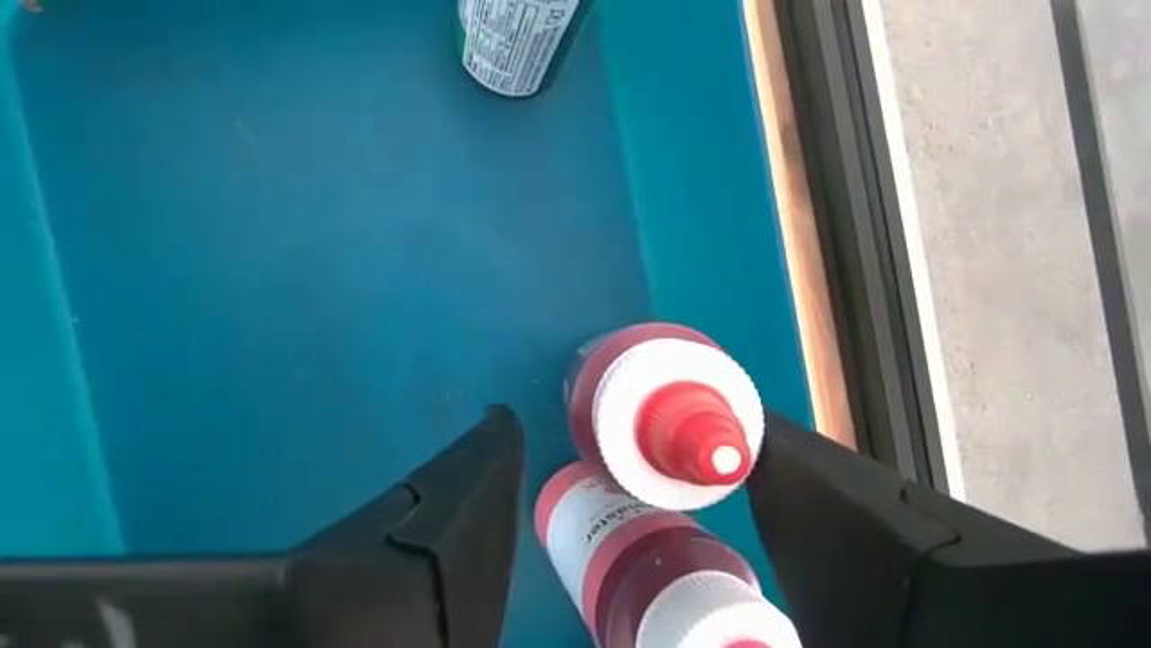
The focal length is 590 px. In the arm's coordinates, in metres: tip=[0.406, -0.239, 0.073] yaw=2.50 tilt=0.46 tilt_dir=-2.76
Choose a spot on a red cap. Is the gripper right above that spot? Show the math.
Red cap: pixel (689, 431)
Spot straight below the gripper: (634, 427)
Gap right in the picture ≈ 0.000 m
Gap up in the picture ≈ 0.002 m
Picture right, in the arm's axes = (cos(yaw), sin(yaw)) = (cos(2.50), sin(2.50)) = (-0.801, 0.598)
Picture up, in the arm's axes = (-sin(yaw), cos(yaw)) = (-0.598, -0.801)
Move = gap right × picture right + gap up × picture up = 0.000 × (-0.801, 0.598) + 0.002 × (-0.598, -0.801) = (-0.001, -0.002) m
Goal = tip + move = (0.406, -0.239) + (-0.001, -0.002) = (0.405, -0.241) m
Distance to move = √((-0.001)² + (-0.002)²) = 0.002 m
Lined up (within 0.02 m)? 0.002 < 0.02, so yes
